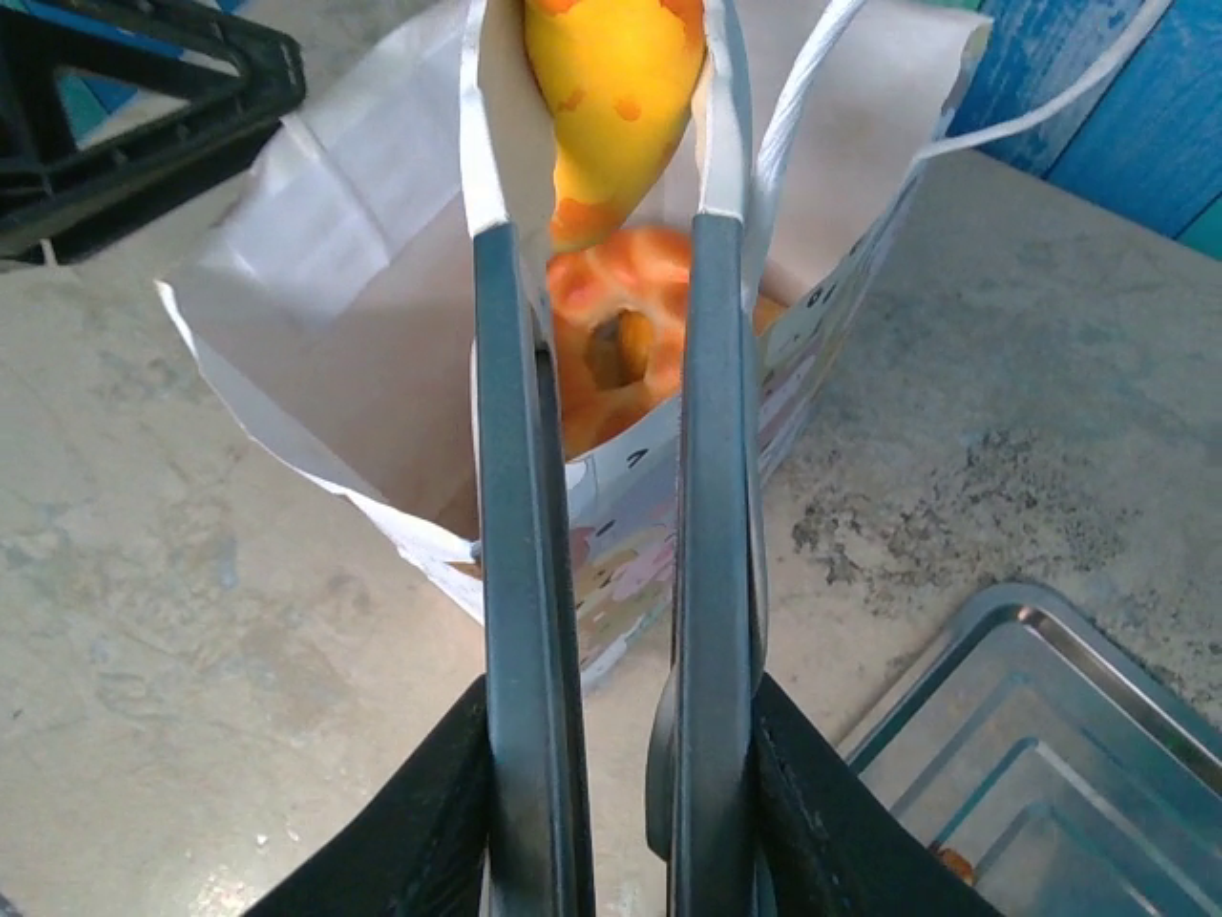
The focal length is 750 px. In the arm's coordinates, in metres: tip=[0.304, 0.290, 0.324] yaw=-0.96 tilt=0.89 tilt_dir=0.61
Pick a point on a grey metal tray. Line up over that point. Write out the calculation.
Grey metal tray: pixel (1024, 749)
Spot straight below the gripper: (627, 762)
Error right in the image ≈ 0.204 m
Error up in the image ≈ 0.004 m
Image right, in the arm's axes = (cos(yaw), sin(yaw)) = (cos(-0.96), sin(-0.96)) = (0.574, -0.819)
Image up, in the arm's axes = (-sin(yaw), cos(yaw)) = (0.819, 0.574)
Move = error right · image right + error up · image up = 0.204 · (0.574, -0.819) + 0.004 · (0.819, 0.574) = (0.120, -0.165) m
New position = tip + move = (0.304, 0.290) + (0.120, -0.165) = (0.424, 0.125) m
Distance to move = √(0.120² + (-0.165)²) = 0.204 m
Lined up before moving (within 0.02 m)? 0.204 ≥ 0.02, so no
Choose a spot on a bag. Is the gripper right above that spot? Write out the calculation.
Bag: pixel (319, 306)
Spot straight below the gripper: (627, 762)
Error right in the image ≈ -0.091 m
Error up in the image ≈ 0.122 m
Image right, in the arm's axes = (cos(yaw), sin(yaw)) = (cos(-0.96), sin(-0.96)) = (0.574, -0.819)
Image up, in the arm's axes = (-sin(yaw), cos(yaw)) = (0.819, 0.574)
Move = error right · image right + error up · image up = -0.091 · (0.574, -0.819) + 0.122 · (0.819, 0.574) = (0.048, 0.145) m
New position = tip + move = (0.304, 0.290) + (0.048, 0.145) = (0.352, 0.435) m
Distance to move = √(0.048² + 0.145²) = 0.153 m
Lined up (within 0.02 m)? 0.153 ≥ 0.02, so no
